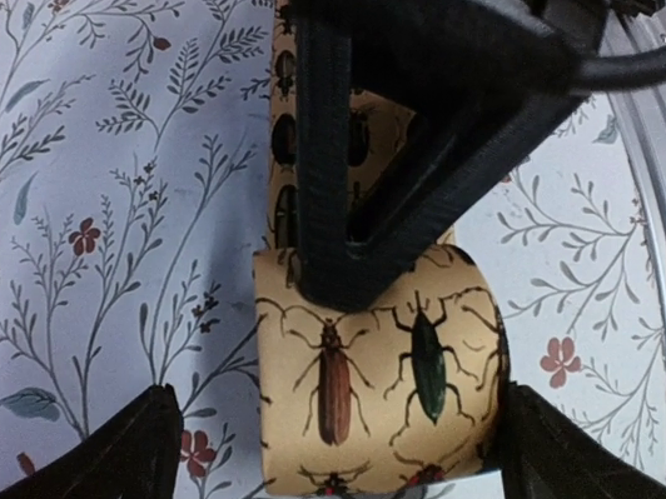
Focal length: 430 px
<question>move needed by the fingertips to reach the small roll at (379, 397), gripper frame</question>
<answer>right: 0.3 in, then up: 0.5 in, then back: 0.2 in</answer>
